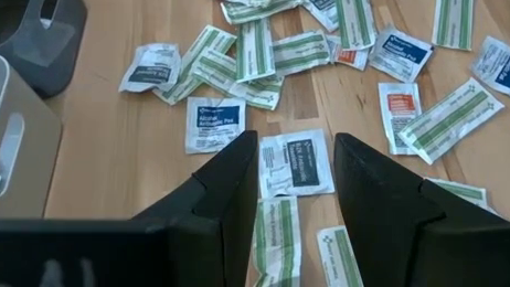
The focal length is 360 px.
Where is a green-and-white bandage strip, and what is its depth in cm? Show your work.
Location: (431, 134)
Endpoints: (438, 104), (463, 136)
Size in pixels = √((463 - 438)² + (136 - 104)²) = 41 px
Real size ≈ 3.1 cm
Distance = focal length × real size / size in pixels = 360 × 3.1 / 41 = 27.2 cm
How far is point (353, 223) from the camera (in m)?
0.088
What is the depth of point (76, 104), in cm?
32.0
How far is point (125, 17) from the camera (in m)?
0.370
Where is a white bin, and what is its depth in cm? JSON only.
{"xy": [14, 112], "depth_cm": 24.8}
